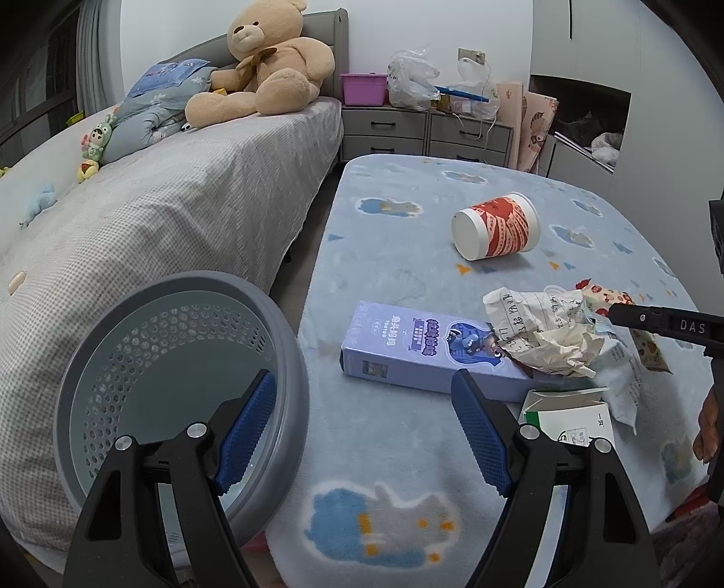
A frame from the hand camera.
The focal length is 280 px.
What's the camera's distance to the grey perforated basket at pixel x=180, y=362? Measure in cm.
About 29.1 cm.
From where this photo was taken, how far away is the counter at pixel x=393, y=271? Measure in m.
About 0.266 m.
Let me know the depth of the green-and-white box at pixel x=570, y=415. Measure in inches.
About 5.2 in.
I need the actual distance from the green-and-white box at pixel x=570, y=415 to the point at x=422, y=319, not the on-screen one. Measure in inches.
About 4.8 in.
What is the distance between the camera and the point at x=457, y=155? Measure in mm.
About 1307 mm.
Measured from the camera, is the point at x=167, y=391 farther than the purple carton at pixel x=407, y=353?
Yep.
